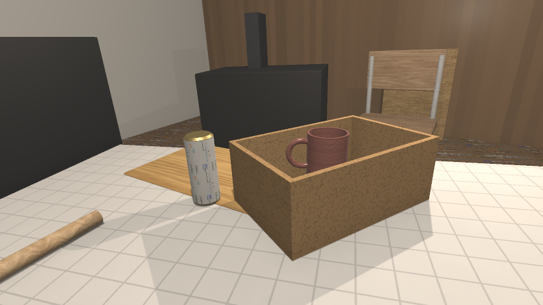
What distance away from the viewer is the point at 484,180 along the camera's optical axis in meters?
0.601

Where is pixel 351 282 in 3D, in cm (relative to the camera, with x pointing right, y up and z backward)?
(9.9, -16.1, -36.3)

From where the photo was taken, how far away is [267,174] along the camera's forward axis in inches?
16.18

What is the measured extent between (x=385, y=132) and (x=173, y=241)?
0.437 meters

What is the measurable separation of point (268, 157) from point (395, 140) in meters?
0.245

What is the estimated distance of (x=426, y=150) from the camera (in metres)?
0.489

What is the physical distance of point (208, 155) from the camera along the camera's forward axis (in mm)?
517

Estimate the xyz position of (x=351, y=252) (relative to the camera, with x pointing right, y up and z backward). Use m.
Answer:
(0.112, -0.142, -0.414)

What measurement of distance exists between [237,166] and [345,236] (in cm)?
21.1

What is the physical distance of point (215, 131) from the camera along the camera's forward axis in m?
1.770

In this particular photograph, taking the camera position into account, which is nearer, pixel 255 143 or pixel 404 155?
pixel 404 155

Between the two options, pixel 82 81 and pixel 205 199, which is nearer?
pixel 205 199

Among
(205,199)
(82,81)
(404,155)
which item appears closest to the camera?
(404,155)

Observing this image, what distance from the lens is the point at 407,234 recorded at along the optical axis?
446 mm

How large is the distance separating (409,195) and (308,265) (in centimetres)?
22.9

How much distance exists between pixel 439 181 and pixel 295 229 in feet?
1.254

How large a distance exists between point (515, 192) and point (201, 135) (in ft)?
1.932

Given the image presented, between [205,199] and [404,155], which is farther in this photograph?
[205,199]

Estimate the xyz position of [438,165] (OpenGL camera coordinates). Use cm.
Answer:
(38.2, -3.0, -67.6)

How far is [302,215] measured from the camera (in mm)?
385

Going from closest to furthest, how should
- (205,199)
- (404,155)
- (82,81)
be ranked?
(404,155)
(205,199)
(82,81)

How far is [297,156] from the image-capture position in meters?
0.601

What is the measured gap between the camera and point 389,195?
18.57 inches
